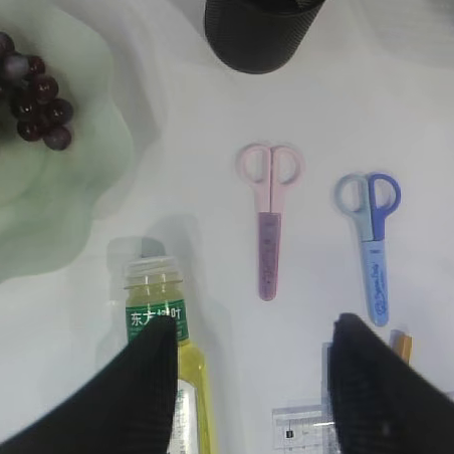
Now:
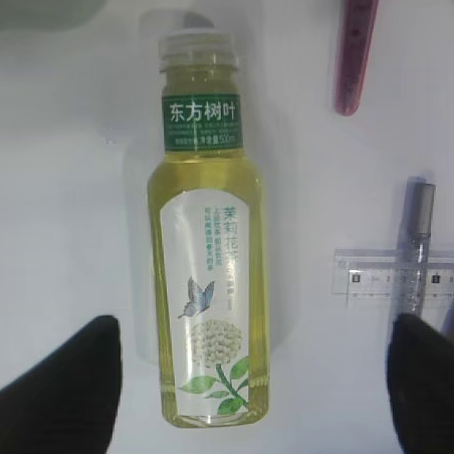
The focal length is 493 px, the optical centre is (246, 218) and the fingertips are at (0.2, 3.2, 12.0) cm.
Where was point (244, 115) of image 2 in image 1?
[188, 312]
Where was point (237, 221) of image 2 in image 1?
[185, 400]
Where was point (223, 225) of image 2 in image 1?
[174, 404]
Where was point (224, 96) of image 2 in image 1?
[172, 303]
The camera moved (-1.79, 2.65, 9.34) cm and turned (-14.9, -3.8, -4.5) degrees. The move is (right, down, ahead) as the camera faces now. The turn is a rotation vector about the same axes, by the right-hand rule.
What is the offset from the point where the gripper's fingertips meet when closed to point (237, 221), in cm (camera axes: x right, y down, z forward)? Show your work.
In image 1: (185, 400)
Lens distortion: small
With the camera's turn undone = (185, 400) rotated by (14.9, 3.8, 4.5) degrees = (212, 260)
Disparity in y = 260 - 221 = 39 px
Pixels from centre = 260 - 218 = 42 px
Depth = (focal length · move down - pixels from centre · move ahead) / disparity = (493 · 2.65 - 42 · 9.34) / 39 = (1306.45 - 392.28) / 39 = 914.17 / 39 = 23.4 cm
Right of the camera = (x - centre x) · depth / focal length = (237 - 246) · 23.4 / 493 = -0.4 cm
Down from the camera = (y - centre y) · depth / focal length = (221 - 218) · 23.4 / 493 = 0.1 cm
Offset = (right, down, depth) - fingertips = (-0.4, 0.1, 23.4) - (0.2, 3.2, 12.0) = (-0.6, -3.1, 11.4) cm
Between the fingers? no
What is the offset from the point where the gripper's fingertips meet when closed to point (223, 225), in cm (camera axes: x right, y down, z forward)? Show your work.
In image 1: (174, 404)
Lens distortion: small
With the camera's turn undone = (174, 404) rotated by (14.9, 3.8, 4.5) degrees = (202, 263)
Disparity in y = 263 - 225 = 38 px
Pixels from centre = 263 - 218 = 45 px
Depth = (focal length · move down - pixels from centre · move ahead) / disparity = (493 · 2.65 - 45 · 9.34) / 38 = (1306.45 - 420.3) / 38 = 886.15 / 38 = 23.3 cm
Right of the camera = (x - centre x) · depth / focal length = (223 - 246) · 23.3 / 493 = -1.1 cm
Down from the camera = (y - centre y) · depth / focal length = (225 - 218) · 23.3 / 493 = 0.3 cm
Offset = (right, down, depth) - fingertips = (-1.1, 0.3, 23.3) - (0.2, 3.2, 12.0) = (-1.3, -2.9, 11.3) cm
Between the fingers? no
